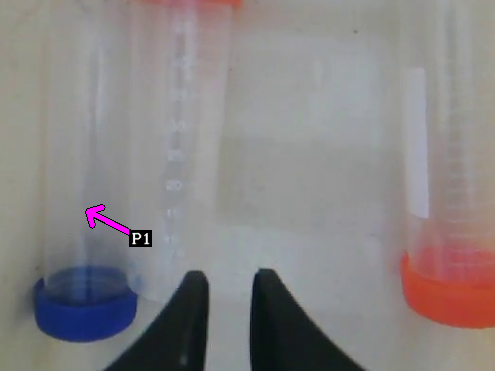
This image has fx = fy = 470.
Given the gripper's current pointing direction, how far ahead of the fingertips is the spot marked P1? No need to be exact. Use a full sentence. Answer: The gripper's remaining advance to be level with the spot marked P1 is 58 mm.
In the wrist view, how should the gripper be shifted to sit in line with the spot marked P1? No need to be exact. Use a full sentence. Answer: Centering the claw on the spot marked P1 means moving it 53 mm left and 1 mm up.
